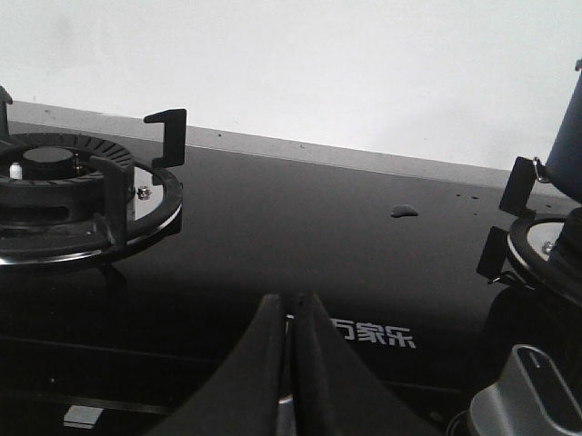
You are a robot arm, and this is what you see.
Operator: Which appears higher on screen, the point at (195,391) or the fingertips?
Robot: the fingertips
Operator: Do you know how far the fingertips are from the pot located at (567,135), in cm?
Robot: 28.6
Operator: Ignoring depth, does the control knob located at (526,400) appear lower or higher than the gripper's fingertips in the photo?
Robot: lower
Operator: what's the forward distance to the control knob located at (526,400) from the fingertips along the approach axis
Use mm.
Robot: 29
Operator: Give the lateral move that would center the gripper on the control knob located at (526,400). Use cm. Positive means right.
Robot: 8.5
